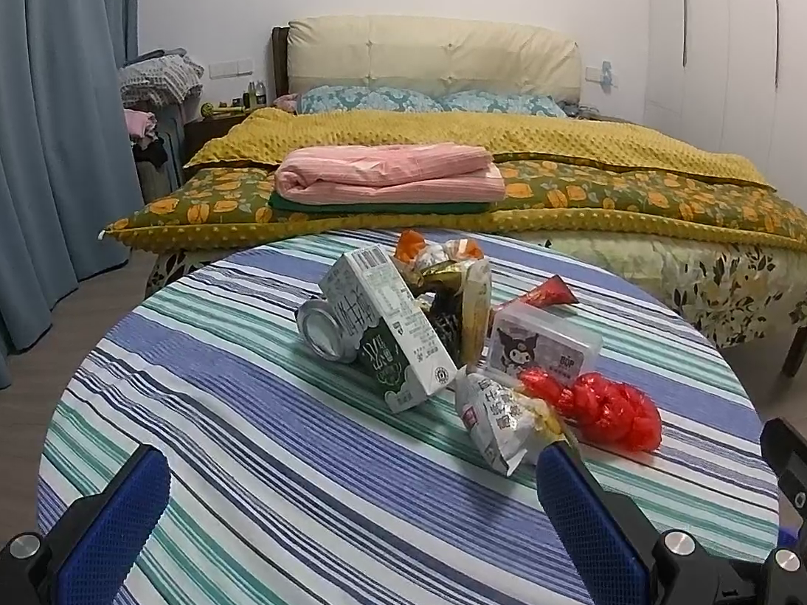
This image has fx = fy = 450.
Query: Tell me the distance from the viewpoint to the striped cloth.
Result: about 23 centimeters
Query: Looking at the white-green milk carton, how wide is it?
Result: about 5 centimeters
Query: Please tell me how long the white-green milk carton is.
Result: about 12 centimeters
